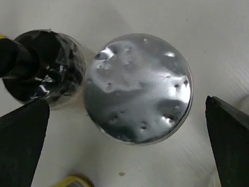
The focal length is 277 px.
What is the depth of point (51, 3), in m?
0.324
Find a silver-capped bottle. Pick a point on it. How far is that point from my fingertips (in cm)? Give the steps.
Where the fingertips would meet: pixel (126, 104), depth ≈ 14.9 cm
Silver-capped bottle: pixel (138, 88), depth ≈ 13.7 cm
Ahead = object depth - fingertip depth = 13.7 - 14.9 = -1.2 cm
Right of the fingertips ≈ 0.6 cm
Down from the fingertips ≈ -0.9 cm
Distance = √(ahead² + right² + down²) = √((-1.2)² + 0.6² + (-0.9)²) = 1.6 cm
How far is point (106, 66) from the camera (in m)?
0.143
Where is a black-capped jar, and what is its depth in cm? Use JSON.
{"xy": [40, 74], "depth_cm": 18.3}
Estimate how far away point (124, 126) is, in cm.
13.5
